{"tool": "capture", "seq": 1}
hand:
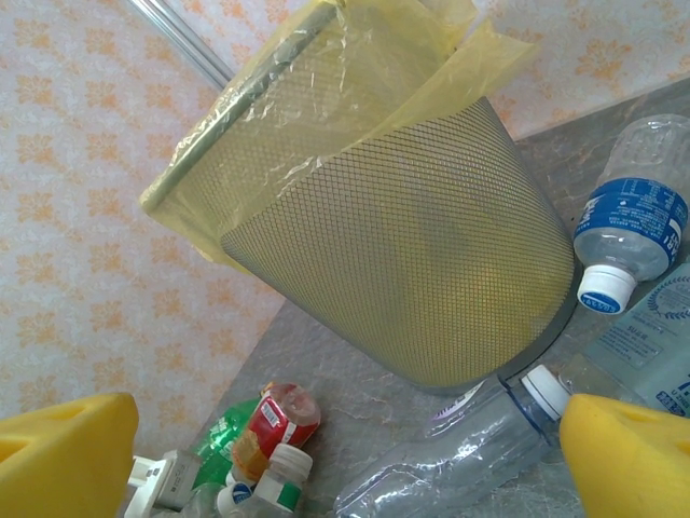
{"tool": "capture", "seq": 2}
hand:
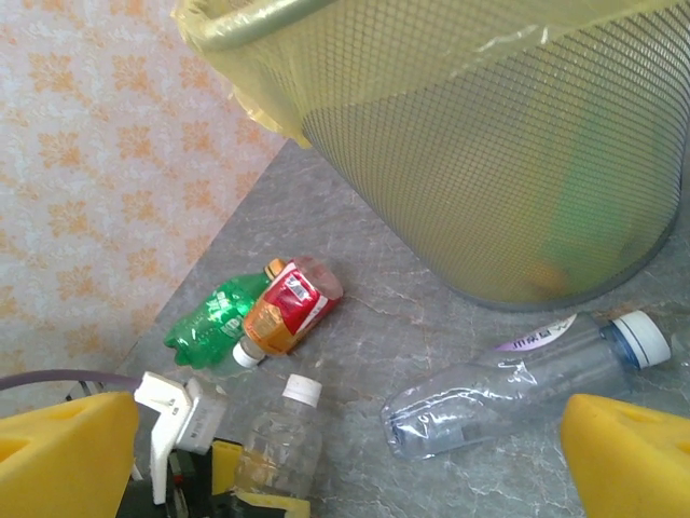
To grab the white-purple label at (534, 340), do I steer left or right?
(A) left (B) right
(B)
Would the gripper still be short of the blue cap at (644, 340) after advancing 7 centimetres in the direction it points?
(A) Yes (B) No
(A)
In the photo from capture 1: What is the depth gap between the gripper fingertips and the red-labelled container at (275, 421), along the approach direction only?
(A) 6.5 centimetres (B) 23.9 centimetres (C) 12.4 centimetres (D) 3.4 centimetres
(B)
